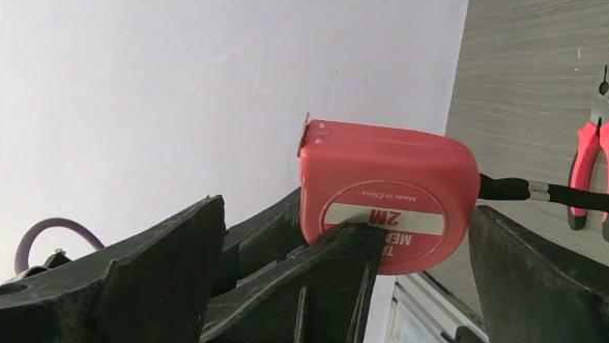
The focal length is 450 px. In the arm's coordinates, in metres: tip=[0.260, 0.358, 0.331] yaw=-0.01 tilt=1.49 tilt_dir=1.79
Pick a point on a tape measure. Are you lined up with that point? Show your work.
Tape measure: at (388, 177)
Where the gripper would land if it went straight down: (344, 213)
Error right in the image ≈ 0.018 m
Error up in the image ≈ 0.006 m
Image right, in the arm's axes = (cos(yaw), sin(yaw)) = (cos(-0.01), sin(-0.01)) = (1.000, -0.010)
Image up, in the arm's axes = (-sin(yaw), cos(yaw)) = (0.010, 1.000)
Move = error right · image right + error up · image up = 0.018 · (1.000, -0.010) + 0.006 · (0.010, 1.000) = (0.018, 0.006) m
Goal = tip + move = (0.260, 0.358) + (0.018, 0.006) = (0.278, 0.364) m
Distance to move = √(0.018² + 0.006²) = 0.019 m
Lined up (within 0.02 m)? 0.019 < 0.02, so yes
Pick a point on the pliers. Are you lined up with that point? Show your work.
Pliers: at (605, 135)
Where the gripper would land if it went straight down: (344, 213)
Error right in the image ≈ -0.122 m, after correcting for the viewing angle (in raw pixels, the point is right of the landing spot)
Error up in the image ≈ 0.148 m
Image right, in the arm's axes = (cos(yaw), sin(yaw)) = (cos(-0.01), sin(-0.01)) = (1.000, -0.010)
Image up, in the arm's axes = (-sin(yaw), cos(yaw)) = (0.010, 1.000)
Move = error right · image right + error up · image up = -0.122 · (1.000, -0.010) + 0.148 · (0.010, 1.000) = (-0.121, 0.149) m
Goal = tip + move = (0.260, 0.358) + (-0.121, 0.149) = (0.139, 0.507) m
Distance to move = √((-0.121)² + 0.149²) = 0.192 m
Lined up (within 0.02 m)? 0.192 ≥ 0.02, so no
